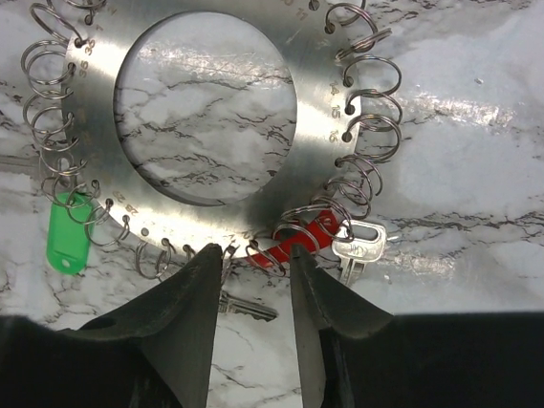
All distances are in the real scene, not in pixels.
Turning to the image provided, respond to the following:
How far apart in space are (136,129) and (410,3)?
0.437ft

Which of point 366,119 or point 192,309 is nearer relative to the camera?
point 192,309

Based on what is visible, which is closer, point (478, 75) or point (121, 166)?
point (478, 75)

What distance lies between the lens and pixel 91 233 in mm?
199

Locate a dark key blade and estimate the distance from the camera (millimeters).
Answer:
(248, 307), 196 millimeters

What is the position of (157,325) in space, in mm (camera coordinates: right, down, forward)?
(-22, 24, 72)

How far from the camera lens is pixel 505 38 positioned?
0.15 metres

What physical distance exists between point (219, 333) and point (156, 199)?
8.1 cm

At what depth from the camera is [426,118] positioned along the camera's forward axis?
16.0 centimetres

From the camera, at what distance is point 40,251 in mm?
207

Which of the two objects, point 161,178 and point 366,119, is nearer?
point 366,119

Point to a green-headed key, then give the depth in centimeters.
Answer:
[66,239], 19.9 centimeters

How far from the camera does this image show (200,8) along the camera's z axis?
0.527 feet

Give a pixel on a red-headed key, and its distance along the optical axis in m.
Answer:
[295, 233], 0.174 m

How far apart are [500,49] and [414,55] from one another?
33 millimetres

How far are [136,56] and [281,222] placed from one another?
102mm

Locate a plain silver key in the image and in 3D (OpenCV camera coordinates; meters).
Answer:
(359, 244), at (0.041, 0.019, 0.177)

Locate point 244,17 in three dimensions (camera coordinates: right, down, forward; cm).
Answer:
(-1.2, -7.9, 15.9)

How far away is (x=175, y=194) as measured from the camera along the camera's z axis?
0.19 metres

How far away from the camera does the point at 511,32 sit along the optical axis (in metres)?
0.15

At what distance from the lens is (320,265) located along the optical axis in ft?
0.61
